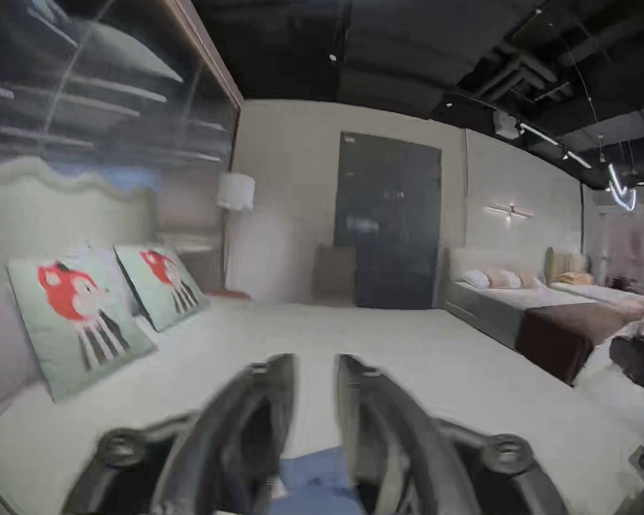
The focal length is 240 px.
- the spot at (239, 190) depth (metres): 2.10
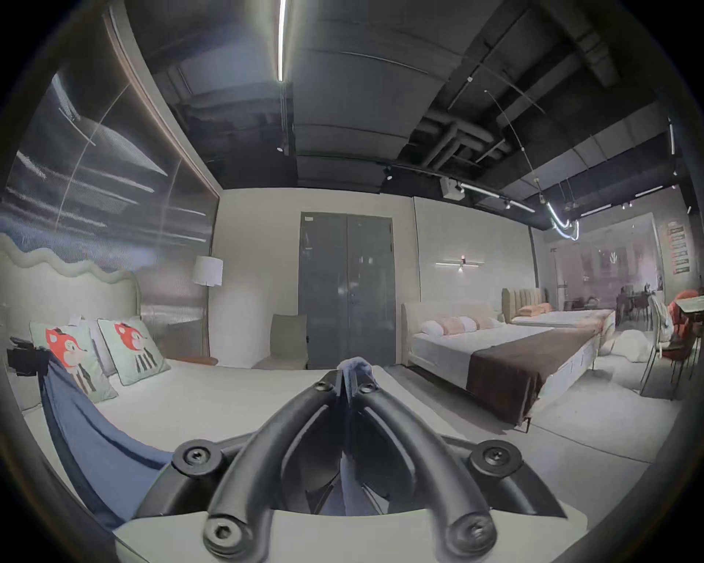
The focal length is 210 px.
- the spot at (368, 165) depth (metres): 2.58
